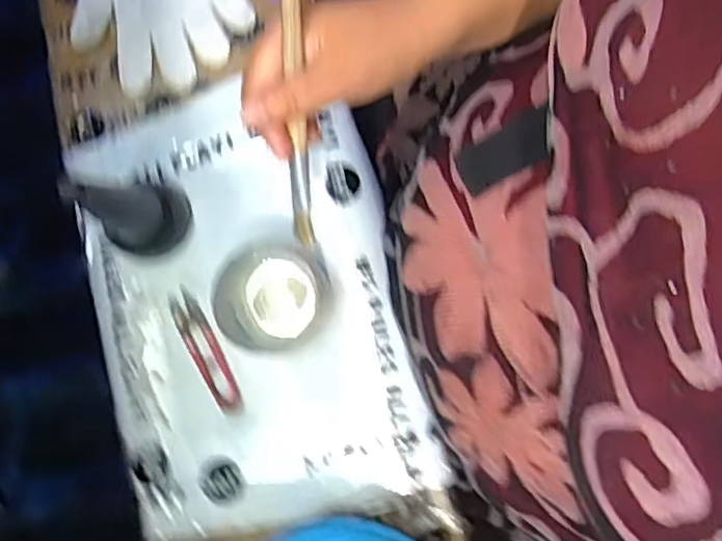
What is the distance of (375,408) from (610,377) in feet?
0.953

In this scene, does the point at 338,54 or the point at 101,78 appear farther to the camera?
the point at 101,78

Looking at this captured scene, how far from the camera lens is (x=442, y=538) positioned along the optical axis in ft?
1.675

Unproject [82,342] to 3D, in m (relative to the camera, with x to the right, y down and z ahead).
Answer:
(-0.262, 0.067, 0.610)

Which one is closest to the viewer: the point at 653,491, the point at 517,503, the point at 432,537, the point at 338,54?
the point at 653,491

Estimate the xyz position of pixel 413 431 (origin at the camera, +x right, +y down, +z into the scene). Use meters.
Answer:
(0.040, 0.122, 0.515)

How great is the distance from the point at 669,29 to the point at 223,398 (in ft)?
1.340

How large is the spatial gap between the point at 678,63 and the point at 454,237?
163 mm

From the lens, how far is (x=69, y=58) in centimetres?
57.3

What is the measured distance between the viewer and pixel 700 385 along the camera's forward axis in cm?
21.9

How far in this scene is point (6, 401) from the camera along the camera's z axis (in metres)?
0.587

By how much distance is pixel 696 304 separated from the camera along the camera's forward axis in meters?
0.219

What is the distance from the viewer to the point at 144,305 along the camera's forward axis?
1.754ft

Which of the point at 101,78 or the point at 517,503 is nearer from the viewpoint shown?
the point at 517,503

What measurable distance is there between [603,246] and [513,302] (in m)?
0.088

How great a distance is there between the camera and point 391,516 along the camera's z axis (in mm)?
515

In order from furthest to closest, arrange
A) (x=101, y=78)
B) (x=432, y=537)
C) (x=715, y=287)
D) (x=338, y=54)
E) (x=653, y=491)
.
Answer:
(x=101, y=78)
(x=432, y=537)
(x=338, y=54)
(x=653, y=491)
(x=715, y=287)

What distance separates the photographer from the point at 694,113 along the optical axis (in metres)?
0.226

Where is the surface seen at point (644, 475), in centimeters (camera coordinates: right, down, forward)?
(9.8, 7.0, 23.8)

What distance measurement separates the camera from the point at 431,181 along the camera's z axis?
1.294 ft

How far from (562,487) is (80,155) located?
1.498 ft

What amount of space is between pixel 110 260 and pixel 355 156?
224mm
